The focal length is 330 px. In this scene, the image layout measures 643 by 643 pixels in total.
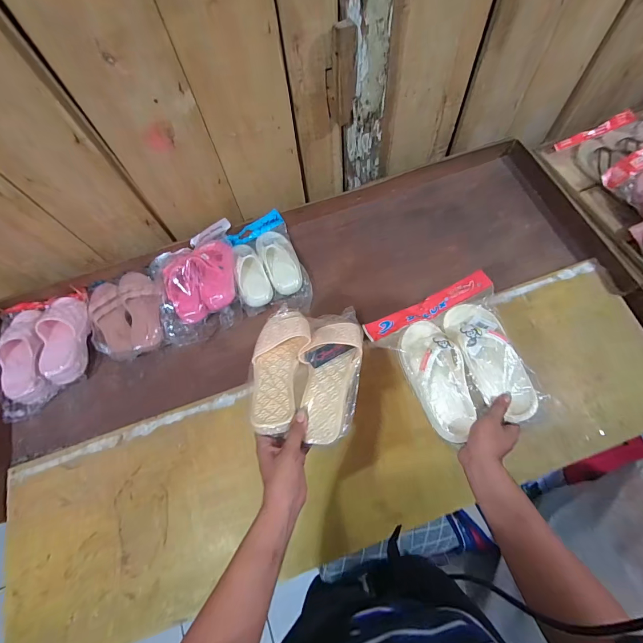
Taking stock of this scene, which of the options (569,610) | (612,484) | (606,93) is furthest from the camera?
(606,93)

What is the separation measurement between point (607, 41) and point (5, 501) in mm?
1828

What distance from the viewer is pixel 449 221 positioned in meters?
0.909

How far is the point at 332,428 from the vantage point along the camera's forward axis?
46.2 cm

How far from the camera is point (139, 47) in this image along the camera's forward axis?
0.570 metres

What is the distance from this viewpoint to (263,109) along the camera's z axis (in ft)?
2.384

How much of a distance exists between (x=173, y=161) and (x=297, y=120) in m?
0.304

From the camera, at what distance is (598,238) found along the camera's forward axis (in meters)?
0.809

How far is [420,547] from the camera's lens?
0.762 meters

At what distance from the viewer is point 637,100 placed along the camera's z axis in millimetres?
1144

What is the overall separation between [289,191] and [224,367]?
53.0cm

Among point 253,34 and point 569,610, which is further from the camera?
point 253,34

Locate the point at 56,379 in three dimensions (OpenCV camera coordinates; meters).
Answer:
(-0.599, 0.131, 0.748)

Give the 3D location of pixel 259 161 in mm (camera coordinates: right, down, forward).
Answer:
(-157, -407, 841)

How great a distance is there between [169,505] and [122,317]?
1.486 feet

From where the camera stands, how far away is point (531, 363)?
776 mm

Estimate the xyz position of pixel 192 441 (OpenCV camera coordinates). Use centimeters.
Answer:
(-28.7, 26.6, 73.5)

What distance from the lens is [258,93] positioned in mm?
701

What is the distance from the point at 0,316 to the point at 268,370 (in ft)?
2.572

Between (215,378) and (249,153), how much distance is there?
56.5cm

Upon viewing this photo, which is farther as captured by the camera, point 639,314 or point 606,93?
point 606,93

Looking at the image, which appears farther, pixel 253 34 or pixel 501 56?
pixel 501 56

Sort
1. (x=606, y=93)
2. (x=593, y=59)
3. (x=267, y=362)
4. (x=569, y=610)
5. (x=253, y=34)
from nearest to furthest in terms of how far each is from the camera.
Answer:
(x=569, y=610)
(x=267, y=362)
(x=253, y=34)
(x=593, y=59)
(x=606, y=93)
